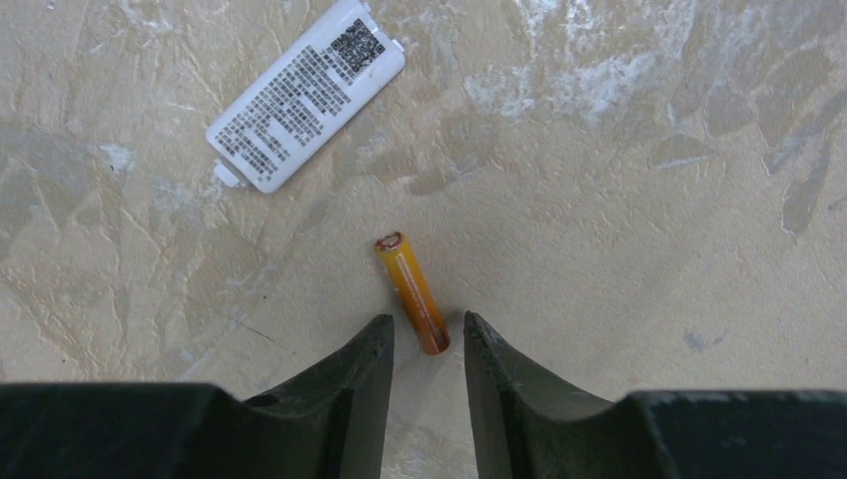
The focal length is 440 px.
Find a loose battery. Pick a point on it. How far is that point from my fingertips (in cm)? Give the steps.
Where the fingertips would meet: at (426, 322), depth: about 14.8 cm
Loose battery: at (409, 289), depth: about 13.9 cm
Forward = object depth - fingertip depth = 13.9 - 14.8 = -0.9 cm
Right of the fingertips: about -0.5 cm
Down from the fingertips: about -1.2 cm
Total distance = sqrt(forward^2 + right^2 + down^2) = sqrt((-0.9)^2 + (-0.5)^2 + (-1.2)^2) = 1.6 cm
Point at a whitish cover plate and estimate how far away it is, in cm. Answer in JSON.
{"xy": [304, 96], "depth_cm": 12.0}
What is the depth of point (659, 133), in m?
0.14
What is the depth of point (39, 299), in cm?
13.6
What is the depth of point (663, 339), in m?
0.17
